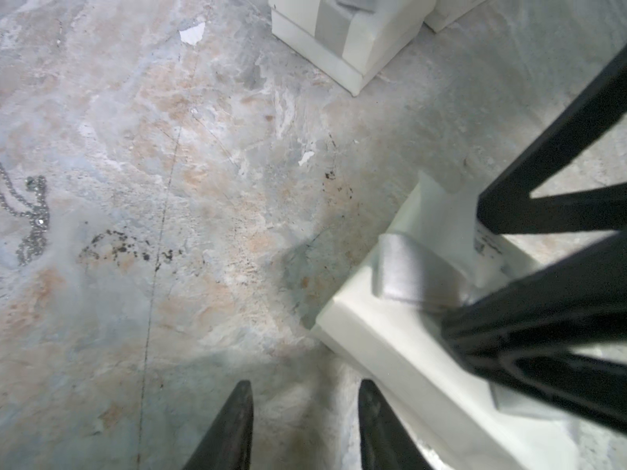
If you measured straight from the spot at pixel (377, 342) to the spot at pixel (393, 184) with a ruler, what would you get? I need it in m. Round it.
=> 0.09 m
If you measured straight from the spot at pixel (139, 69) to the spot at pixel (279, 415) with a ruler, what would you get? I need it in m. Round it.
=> 0.20 m
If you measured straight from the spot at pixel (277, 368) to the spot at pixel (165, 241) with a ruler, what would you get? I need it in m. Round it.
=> 0.08 m
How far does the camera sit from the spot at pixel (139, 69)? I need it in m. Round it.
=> 0.16 m
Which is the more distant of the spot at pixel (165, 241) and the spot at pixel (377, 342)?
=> the spot at pixel (165, 241)
